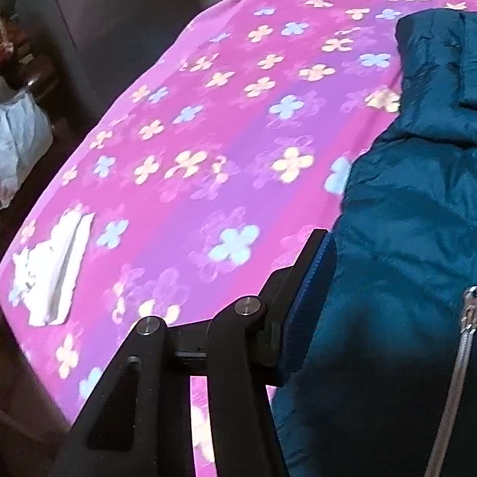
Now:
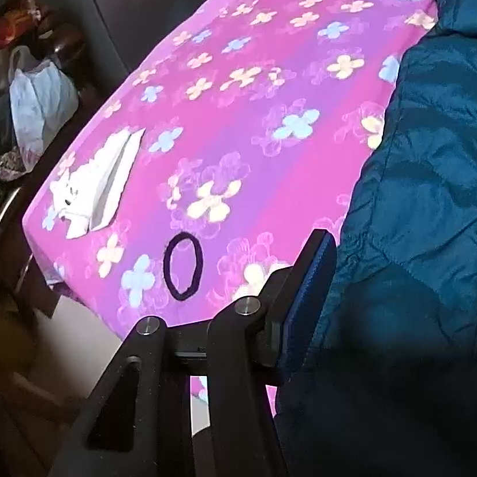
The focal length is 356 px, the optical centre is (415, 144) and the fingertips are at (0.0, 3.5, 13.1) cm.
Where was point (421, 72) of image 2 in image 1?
[368, 198]
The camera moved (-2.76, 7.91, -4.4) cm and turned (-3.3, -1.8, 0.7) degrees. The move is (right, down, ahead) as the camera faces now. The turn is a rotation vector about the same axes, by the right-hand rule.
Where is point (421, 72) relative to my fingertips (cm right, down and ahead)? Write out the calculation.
Match in image 1: (368, 198)
Lens distortion: small
With the camera's turn undone = (368, 198) rotated by (3.3, 1.8, -0.7) degrees = (380, 178)
Disparity in y = 178 - 72 = 106 px
Pixels from centre = 178 - 144 = 34 px
Depth = (focal length * move down - pixels from centre * move ahead) / disparity = (356 * 7.91 - 34 * (-4.4)) / 106 = (2815.96 - (-149.6)) / 106 = 2965.56 / 106 = 28.0 cm
Right of the camera = (x - centre x) * depth / focal length = (421 - 415) * 28.0 / 356 = 0.5 cm
Down from the camera = (y - centre y) * depth / focal length = (72 - 144) * 28.0 / 356 = -5.7 cm
Offset = (right, down, depth) - fingertips = (0.5, -5.7, 28.0) - (0.0, 3.5, 13.1) = (0.5, -9.2, 14.9) cm
Between the fingers? no
